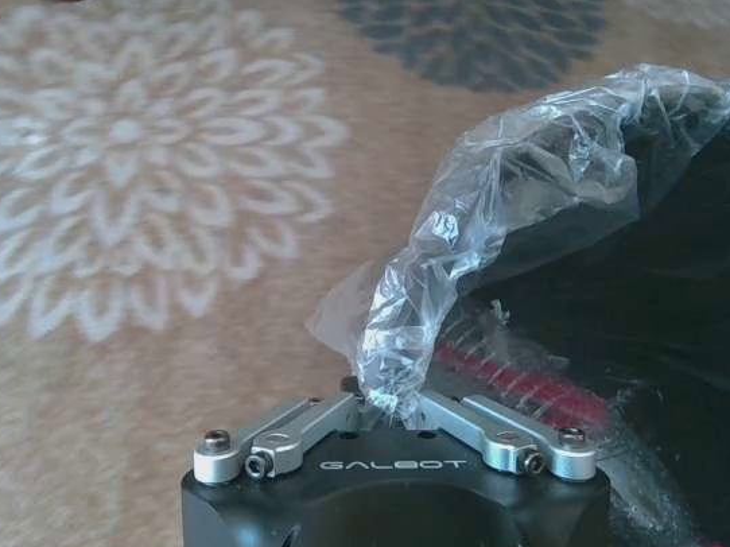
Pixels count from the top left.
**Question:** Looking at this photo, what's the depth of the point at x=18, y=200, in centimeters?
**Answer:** 48.5 cm.

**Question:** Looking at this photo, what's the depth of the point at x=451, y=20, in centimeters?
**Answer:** 65.6 cm.

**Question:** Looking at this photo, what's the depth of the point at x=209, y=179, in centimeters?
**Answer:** 52.2 cm.

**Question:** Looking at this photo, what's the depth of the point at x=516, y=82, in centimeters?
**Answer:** 62.9 cm.

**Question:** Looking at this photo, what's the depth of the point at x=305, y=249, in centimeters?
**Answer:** 50.6 cm.

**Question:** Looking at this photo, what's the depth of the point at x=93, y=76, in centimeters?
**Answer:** 55.2 cm.

